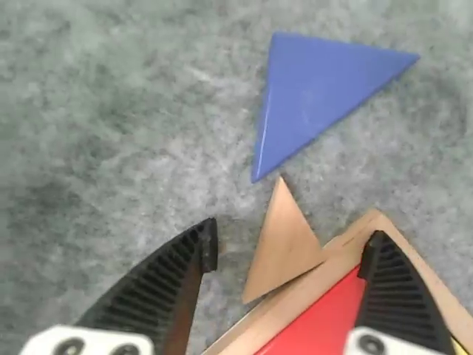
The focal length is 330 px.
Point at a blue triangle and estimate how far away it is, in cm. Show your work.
Pixel: (318, 85)
Edges: (272, 35), (337, 121)
Span in pixels = sqrt((337 - 272)^2 + (121 - 35)^2) = 108 px
Physical span: about 3.2 cm
Depth = focal length * physical span / span in pixels = 330 * 3.2 / 108 = 9.8 cm
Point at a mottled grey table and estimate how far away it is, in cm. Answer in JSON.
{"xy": [96, 111], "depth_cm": 10.6}
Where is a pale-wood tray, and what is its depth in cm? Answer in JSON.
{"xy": [281, 310], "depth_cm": 11.6}
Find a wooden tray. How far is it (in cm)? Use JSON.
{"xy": [336, 259], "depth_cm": 11.6}
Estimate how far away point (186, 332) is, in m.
0.094
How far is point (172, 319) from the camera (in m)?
0.081
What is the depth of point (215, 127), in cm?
10.9
